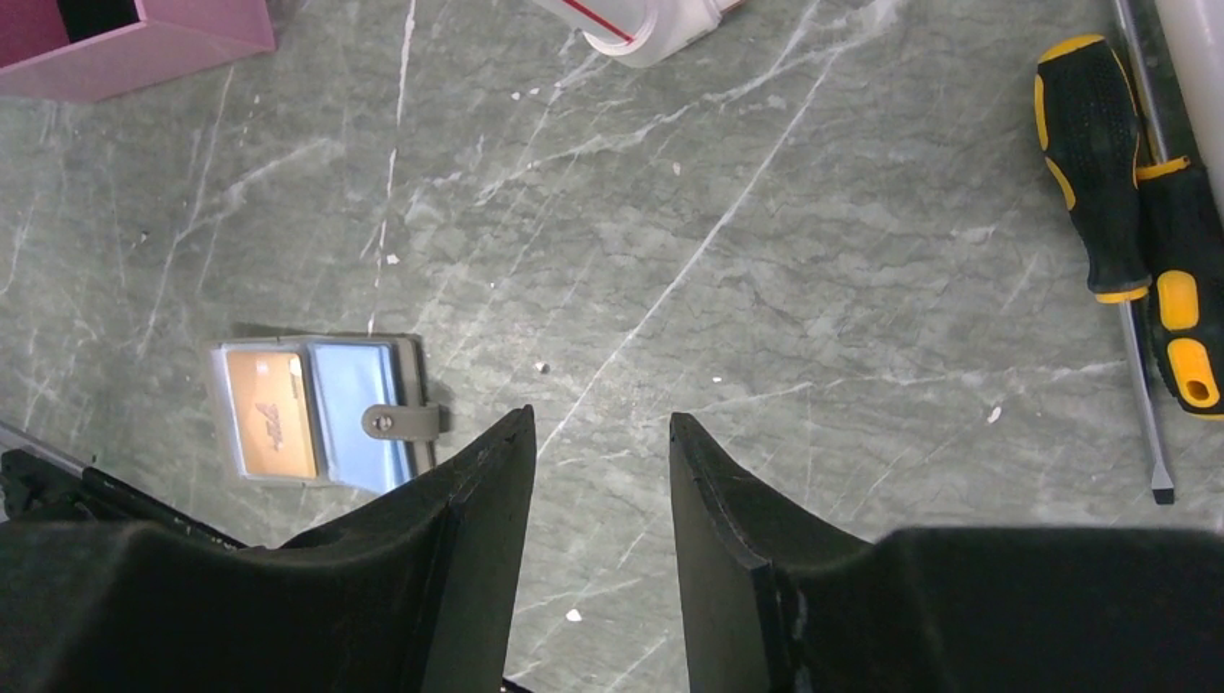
Order the pink box and the orange credit card by distance to the camera: which is closest? -> the pink box
How long is the orange credit card in mm? -> approx. 85 mm
